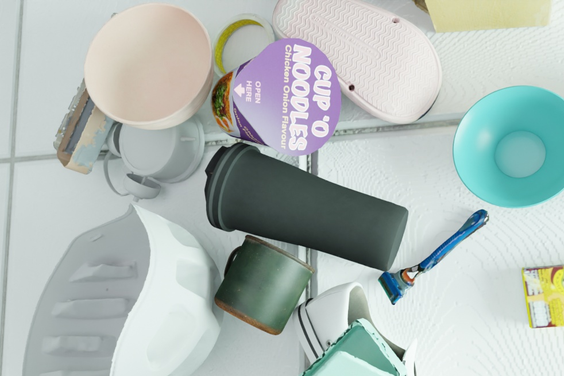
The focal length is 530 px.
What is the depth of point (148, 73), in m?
0.588
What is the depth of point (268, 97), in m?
0.535
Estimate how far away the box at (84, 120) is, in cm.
72.6
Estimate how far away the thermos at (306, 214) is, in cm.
59.3
